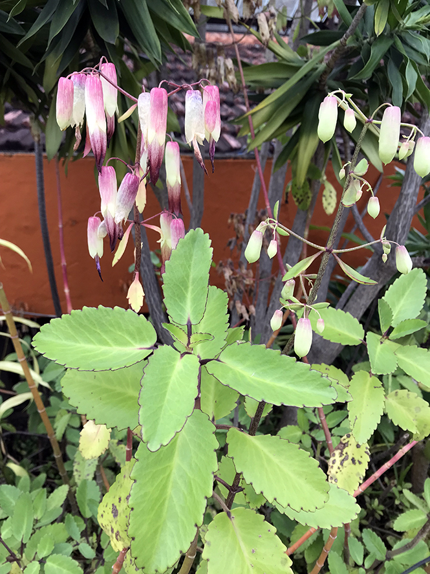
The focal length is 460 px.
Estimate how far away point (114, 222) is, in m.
0.31
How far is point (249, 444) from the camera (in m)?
0.32
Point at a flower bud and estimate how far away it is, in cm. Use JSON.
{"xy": [389, 133], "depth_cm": 28.4}
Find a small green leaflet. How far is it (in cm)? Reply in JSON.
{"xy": [270, 376], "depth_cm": 29.1}
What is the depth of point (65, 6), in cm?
45.7
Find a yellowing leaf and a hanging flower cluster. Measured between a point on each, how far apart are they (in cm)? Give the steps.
Yellowing leaf: pixel (94, 439), depth ~ 41.7 cm
Hanging flower cluster: pixel (149, 155), depth ~ 30.3 cm
Offset across the image ~ 23.6 cm
Depth offset = 41.7 - 30.3 = 11.4 cm
Total distance = sqrt(offset across the image**2 + depth offset**2) = sqrt(23.6**2 + 11.4**2) = 26.2 cm
